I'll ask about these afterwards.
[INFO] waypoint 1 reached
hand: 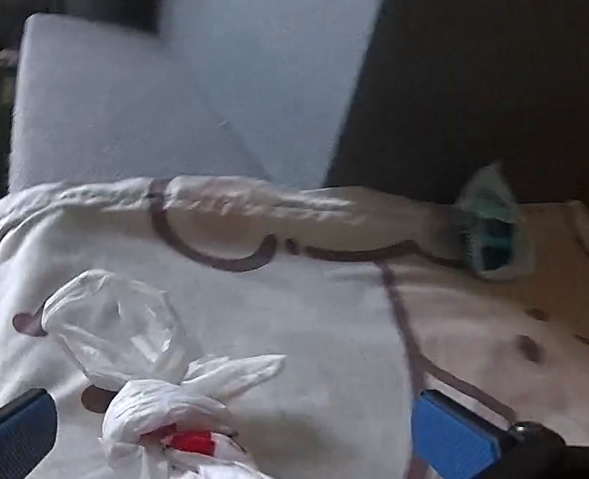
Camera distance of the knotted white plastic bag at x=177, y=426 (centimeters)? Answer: 18.5
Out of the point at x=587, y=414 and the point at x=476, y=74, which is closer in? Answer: point at x=587, y=414
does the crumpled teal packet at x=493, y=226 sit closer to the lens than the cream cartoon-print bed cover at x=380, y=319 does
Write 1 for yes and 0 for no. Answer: 0
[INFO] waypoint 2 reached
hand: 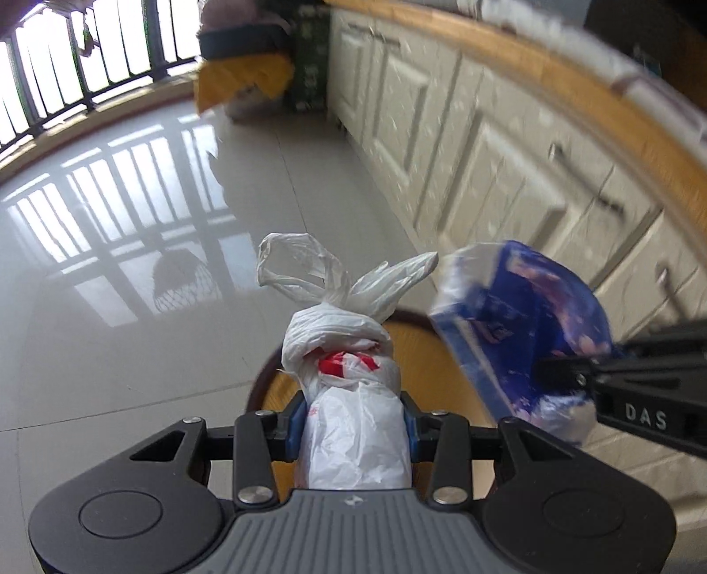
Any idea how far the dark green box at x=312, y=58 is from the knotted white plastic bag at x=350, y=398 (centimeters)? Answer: 124.0
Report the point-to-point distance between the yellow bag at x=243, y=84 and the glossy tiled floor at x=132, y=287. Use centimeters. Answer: 76.4
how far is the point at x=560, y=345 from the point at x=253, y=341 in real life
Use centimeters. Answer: 52.6
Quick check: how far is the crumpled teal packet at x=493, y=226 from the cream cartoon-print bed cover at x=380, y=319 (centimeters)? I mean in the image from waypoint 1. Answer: 13.4
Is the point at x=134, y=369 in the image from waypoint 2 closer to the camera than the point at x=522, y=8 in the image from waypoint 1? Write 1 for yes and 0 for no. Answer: 0
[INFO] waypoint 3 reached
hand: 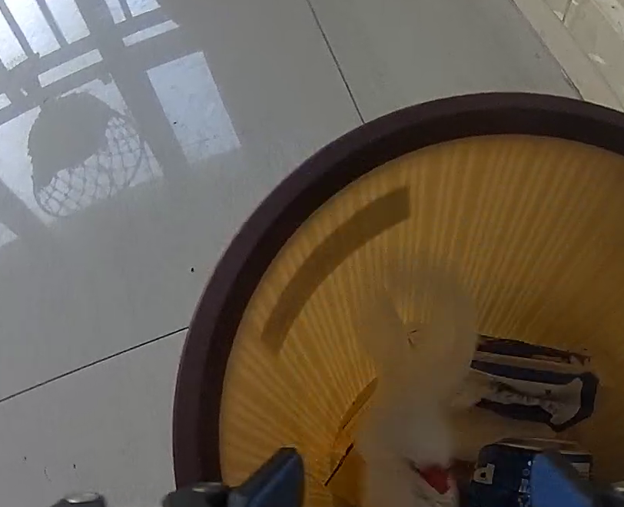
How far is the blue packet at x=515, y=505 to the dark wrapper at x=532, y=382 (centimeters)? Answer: 7.8
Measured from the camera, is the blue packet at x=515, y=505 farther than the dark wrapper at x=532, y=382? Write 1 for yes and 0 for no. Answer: 0
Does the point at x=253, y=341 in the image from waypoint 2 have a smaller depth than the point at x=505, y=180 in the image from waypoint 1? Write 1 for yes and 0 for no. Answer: 0
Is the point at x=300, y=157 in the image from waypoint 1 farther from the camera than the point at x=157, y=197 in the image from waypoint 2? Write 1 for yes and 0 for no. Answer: 0
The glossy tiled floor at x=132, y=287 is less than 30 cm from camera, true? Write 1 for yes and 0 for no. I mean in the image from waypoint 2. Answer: 0
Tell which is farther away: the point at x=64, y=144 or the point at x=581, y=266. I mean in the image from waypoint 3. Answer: point at x=64, y=144
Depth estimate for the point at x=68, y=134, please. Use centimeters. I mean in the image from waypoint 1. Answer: 47.1
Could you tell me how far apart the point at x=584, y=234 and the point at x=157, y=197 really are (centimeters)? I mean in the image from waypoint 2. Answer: 100.4
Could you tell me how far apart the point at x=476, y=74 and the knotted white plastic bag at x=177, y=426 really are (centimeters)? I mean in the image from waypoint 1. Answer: 35.6
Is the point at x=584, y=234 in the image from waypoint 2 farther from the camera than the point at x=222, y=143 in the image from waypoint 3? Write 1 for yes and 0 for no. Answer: 0
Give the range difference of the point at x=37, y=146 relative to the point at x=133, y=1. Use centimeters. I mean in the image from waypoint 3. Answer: -8.9
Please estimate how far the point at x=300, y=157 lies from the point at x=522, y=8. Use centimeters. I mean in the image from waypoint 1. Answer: 23.0
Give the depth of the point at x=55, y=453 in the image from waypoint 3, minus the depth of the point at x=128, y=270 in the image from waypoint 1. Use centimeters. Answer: 13.2
